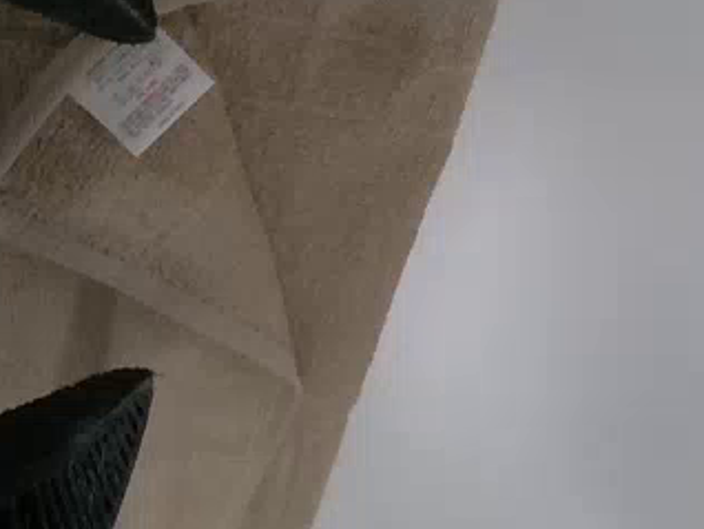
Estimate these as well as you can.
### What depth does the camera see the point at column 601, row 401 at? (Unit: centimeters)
46.3 cm

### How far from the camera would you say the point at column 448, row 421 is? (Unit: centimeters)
42.8 cm

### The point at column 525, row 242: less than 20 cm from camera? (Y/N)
N

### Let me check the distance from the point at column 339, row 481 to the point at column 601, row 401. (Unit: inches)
5.7 in

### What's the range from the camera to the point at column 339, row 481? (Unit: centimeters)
43.1 cm

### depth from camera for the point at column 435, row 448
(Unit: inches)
17.3 in

